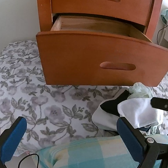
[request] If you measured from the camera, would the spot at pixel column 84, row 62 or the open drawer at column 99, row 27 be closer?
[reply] The spot at pixel column 84, row 62.
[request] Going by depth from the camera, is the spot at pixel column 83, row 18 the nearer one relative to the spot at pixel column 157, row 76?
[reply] No.
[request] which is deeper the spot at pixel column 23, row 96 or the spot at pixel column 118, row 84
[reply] The spot at pixel column 23, row 96.
